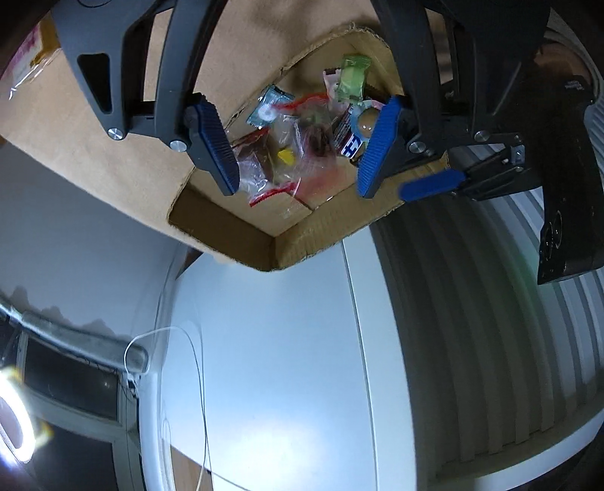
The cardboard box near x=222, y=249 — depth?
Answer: ~27.0 centimetres
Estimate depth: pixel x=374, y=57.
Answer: ~14.3 centimetres
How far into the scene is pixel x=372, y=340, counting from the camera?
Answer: ~19.1 centimetres
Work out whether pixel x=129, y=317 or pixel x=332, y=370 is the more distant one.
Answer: pixel x=129, y=317
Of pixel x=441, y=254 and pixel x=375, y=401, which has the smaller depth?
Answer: pixel x=375, y=401
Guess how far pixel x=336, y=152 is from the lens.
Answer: ~21.6 centimetres
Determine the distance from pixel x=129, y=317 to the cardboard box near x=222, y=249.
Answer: ~51.9 centimetres
